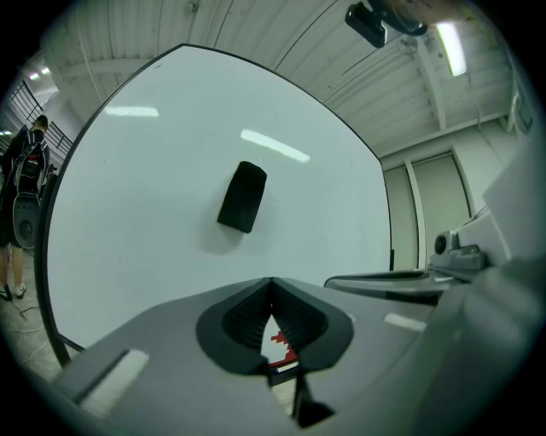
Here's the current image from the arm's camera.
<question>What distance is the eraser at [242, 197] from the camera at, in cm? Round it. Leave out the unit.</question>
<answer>20</answer>
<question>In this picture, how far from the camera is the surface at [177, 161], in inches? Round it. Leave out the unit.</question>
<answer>7</answer>
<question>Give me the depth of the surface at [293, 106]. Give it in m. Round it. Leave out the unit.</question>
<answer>0.32</answer>
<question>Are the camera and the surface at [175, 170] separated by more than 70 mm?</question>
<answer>yes</answer>
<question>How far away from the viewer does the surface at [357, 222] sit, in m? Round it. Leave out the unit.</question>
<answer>0.37</answer>
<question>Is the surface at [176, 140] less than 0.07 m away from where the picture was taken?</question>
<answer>no</answer>
